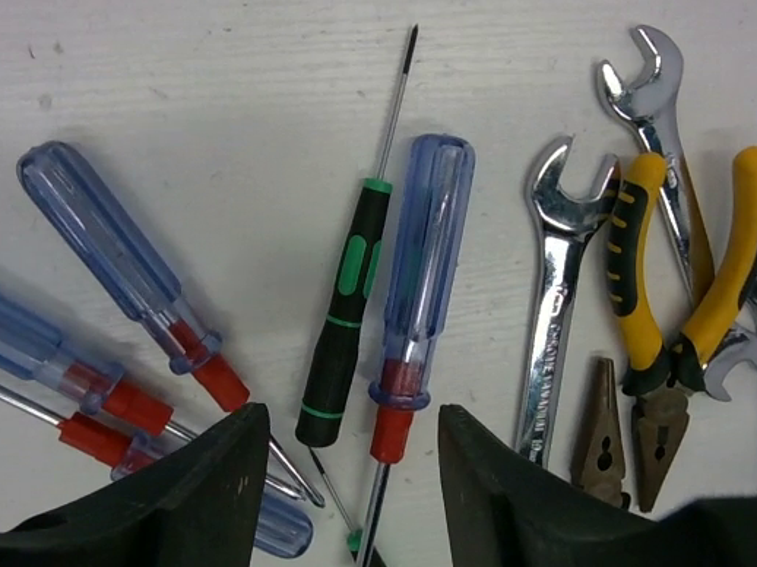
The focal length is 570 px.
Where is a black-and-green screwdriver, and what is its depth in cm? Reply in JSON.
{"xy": [338, 341], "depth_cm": 20.1}
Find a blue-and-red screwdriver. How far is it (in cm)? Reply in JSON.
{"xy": [439, 177], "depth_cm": 18.4}
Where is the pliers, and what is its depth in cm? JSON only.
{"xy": [664, 377], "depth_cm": 23.0}
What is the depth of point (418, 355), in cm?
20.4
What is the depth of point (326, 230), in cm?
19.9
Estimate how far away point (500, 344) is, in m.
0.23
